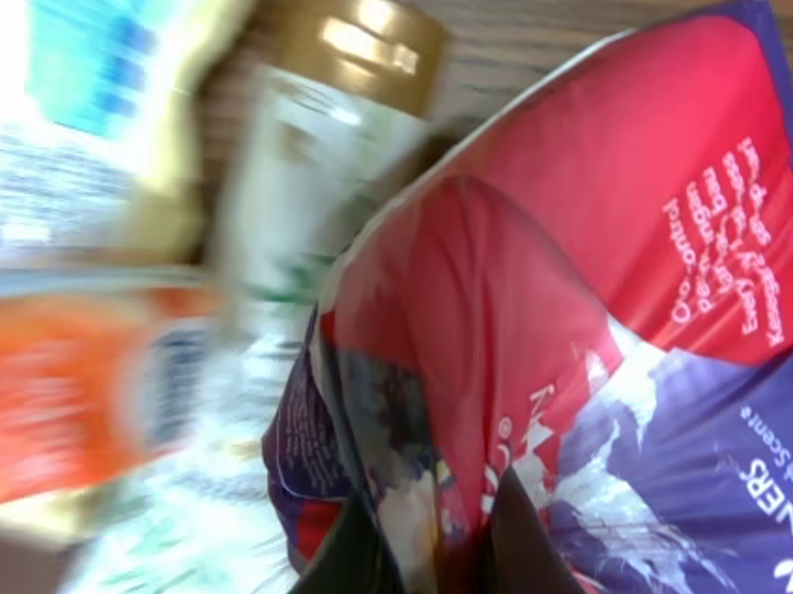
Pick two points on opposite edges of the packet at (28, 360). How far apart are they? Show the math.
Actual size ≈ 5.2 cm
Edge pixels: (24, 272), (36, 494)
Size in the image = √((36 − 24)² + (494 − 272)²) = 222 px
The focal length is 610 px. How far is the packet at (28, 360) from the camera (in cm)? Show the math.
Distance from the camera = focal length × actual size / size in the image = 610 × 5.2 / 222 = 14.3 cm
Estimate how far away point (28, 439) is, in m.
0.140
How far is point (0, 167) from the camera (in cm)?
15.7
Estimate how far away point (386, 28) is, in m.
0.161
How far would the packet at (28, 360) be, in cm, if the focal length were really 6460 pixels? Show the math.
Distance from the camera = focal length × actual size / size in the image = 6460 × 5.2 / 222 = 151.3 cm
